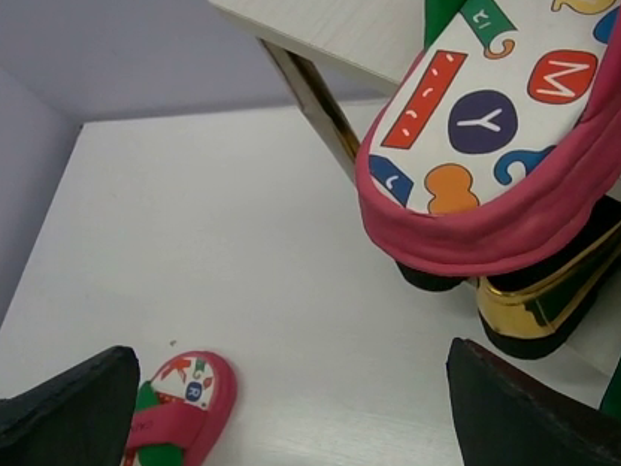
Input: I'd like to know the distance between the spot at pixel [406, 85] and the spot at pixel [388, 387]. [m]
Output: 0.406m
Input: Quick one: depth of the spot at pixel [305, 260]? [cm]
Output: 67.4cm
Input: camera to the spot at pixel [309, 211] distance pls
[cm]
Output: 70.3cm
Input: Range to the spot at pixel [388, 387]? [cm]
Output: 56.9cm
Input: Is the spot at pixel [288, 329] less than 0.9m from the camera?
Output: yes
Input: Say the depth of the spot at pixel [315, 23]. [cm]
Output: 31.1cm
